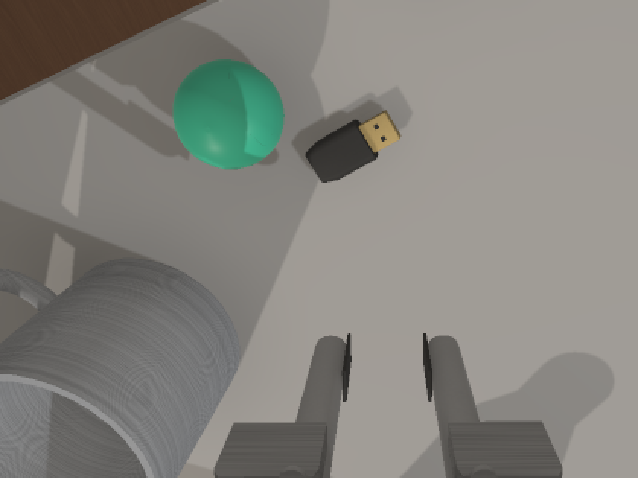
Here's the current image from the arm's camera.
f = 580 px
Give me the depth of the plug @ column 352, row 146. Use mm. Reply in plain English.

It's roughly 223mm from the lens.

Give me the depth of the ball @ column 229, row 114. Use mm. Reply in plain English.

It's roughly 198mm from the lens.

Give me the depth of the mug @ column 96, row 356. Use mm. Reply in plain English.

It's roughly 223mm from the lens.

Give me the depth of the spot at pixel column 166, row 110. Use mm. Reply in plain English.

It's roughly 245mm from the lens.

Give me the depth of the spot at pixel column 532, row 171. Use mm. Reply in plain English.

It's roughly 218mm from the lens.

